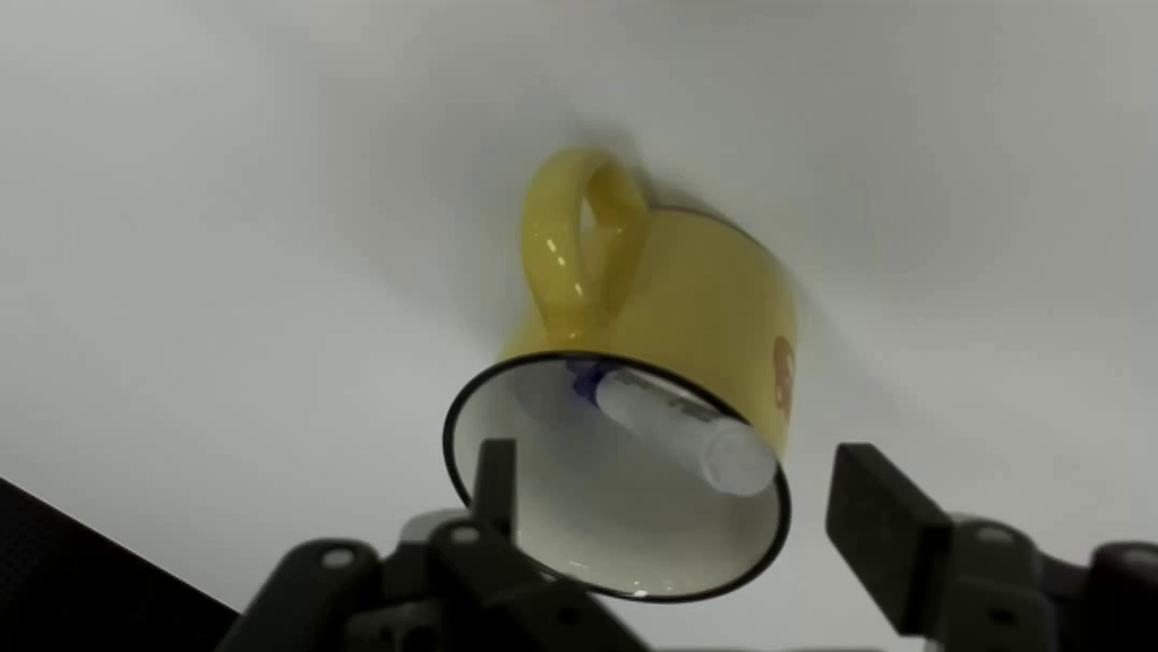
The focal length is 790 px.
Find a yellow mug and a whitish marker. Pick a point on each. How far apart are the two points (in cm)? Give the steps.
Yellow mug: pixel (702, 289), depth: about 21.1 cm
Whitish marker: pixel (667, 421), depth: about 19.3 cm
Difference in the image plane: about 3.7 cm
Depth difference = 21.1 - 19.3 = 1.8 cm
Distance = sqrt(difference in the image plane^2 + depth difference^2) = sqrt(3.7^2 + 1.8^2) = 4.1 cm
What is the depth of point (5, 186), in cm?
34.5
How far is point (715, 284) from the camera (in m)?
0.216
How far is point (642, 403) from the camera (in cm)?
21.5
